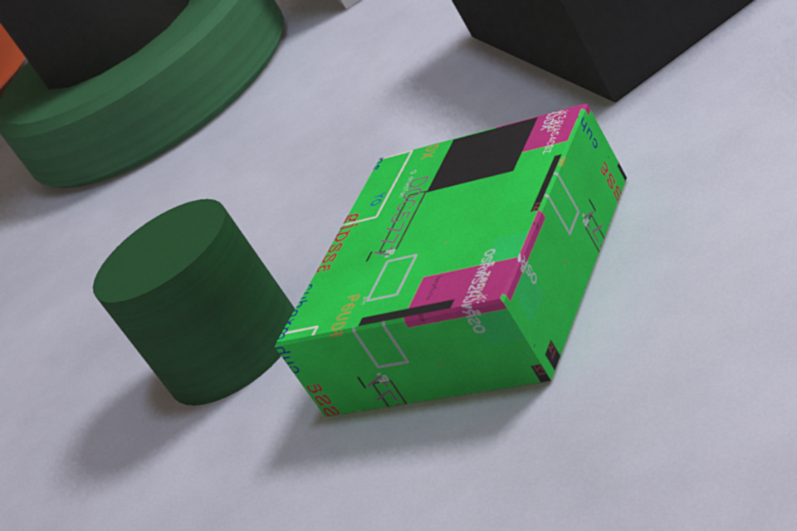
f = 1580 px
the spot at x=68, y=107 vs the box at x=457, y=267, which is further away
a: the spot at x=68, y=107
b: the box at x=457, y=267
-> a
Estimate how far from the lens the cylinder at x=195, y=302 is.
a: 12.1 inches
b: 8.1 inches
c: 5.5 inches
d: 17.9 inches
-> d
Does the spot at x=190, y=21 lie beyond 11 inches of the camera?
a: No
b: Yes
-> b
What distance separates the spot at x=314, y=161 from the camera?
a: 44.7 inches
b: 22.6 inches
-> b
